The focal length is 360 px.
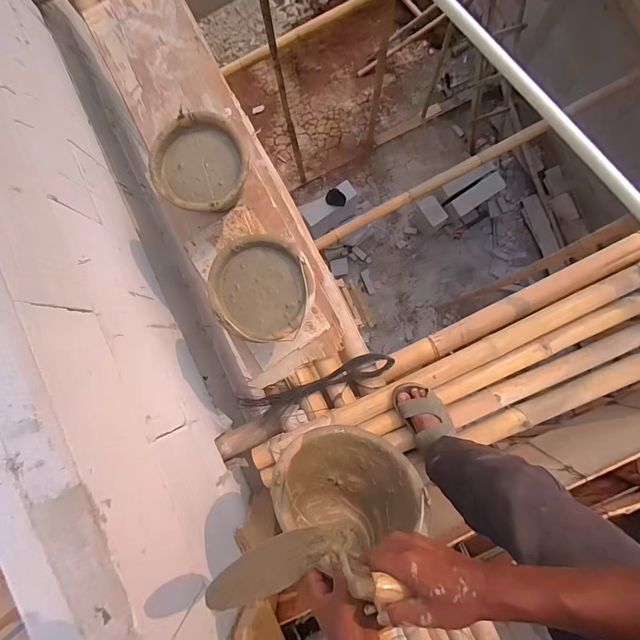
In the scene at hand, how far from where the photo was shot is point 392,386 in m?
0.97

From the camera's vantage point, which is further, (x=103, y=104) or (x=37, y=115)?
(x=103, y=104)

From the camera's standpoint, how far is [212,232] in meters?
1.03

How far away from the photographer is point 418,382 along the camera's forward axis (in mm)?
951

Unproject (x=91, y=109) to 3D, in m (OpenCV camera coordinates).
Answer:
(-0.870, -0.802, 1.342)

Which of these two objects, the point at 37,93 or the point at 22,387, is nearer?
the point at 22,387

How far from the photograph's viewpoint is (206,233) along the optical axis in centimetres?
103.2

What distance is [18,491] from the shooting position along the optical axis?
51.5 centimetres

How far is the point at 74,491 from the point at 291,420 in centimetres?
55.8

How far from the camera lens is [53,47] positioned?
1.24 metres

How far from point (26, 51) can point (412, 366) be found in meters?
1.44

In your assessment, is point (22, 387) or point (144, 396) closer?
point (22, 387)

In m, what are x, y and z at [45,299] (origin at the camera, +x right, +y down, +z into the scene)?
(-0.500, -0.037, 0.640)

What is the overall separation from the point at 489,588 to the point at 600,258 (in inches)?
43.34

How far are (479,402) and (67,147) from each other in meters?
1.31

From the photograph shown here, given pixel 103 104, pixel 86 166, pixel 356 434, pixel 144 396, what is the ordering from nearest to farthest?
1. pixel 356 434
2. pixel 144 396
3. pixel 86 166
4. pixel 103 104

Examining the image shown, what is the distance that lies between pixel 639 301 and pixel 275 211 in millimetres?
993

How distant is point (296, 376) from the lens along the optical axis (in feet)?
3.33

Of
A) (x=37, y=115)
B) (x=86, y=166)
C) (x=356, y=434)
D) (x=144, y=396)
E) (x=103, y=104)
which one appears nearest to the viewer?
(x=356, y=434)

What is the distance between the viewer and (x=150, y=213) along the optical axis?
1.38 meters

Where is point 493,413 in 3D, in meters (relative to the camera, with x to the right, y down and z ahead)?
(0.442, 0.239, 0.943)

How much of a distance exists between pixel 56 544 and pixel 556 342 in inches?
44.38

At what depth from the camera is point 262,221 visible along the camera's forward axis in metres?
1.06
